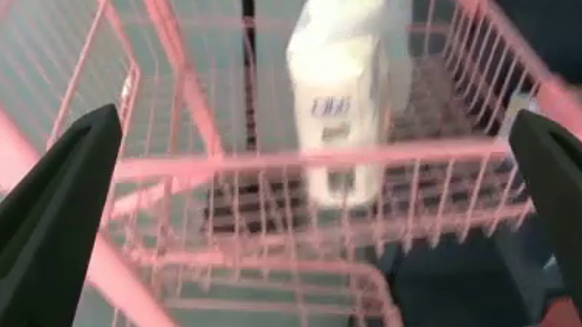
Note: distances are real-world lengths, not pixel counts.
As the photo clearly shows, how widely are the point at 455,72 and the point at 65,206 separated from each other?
1.894ft

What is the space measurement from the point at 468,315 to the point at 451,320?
3.4 cm

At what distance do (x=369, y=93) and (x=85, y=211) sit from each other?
0.318 meters

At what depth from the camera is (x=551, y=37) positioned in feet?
2.149

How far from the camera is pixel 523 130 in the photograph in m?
0.123

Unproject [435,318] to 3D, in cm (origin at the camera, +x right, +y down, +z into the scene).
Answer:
(25.0, 26.8, 89.8)

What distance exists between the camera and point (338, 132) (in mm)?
415

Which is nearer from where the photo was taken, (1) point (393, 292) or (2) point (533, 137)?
(2) point (533, 137)

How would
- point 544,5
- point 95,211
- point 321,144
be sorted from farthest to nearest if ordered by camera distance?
point 544,5, point 321,144, point 95,211

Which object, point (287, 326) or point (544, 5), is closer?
point (544, 5)

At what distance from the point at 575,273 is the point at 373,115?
323 millimetres

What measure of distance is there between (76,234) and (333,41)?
30.9 cm

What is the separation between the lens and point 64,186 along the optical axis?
96 mm

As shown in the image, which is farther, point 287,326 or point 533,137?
point 287,326

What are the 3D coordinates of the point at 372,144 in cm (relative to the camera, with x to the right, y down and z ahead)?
(6.8, -1.6, 43.4)

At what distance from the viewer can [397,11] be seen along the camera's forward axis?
42.8cm

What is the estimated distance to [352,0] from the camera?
41.9 cm

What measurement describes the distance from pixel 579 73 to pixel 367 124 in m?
0.445

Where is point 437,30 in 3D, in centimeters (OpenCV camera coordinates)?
(17.3, -15.8, 60.5)

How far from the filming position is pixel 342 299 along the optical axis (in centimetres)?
103.0

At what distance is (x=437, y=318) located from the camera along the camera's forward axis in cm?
89.8

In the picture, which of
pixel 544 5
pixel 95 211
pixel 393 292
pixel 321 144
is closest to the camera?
pixel 95 211

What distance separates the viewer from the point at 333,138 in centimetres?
42.1
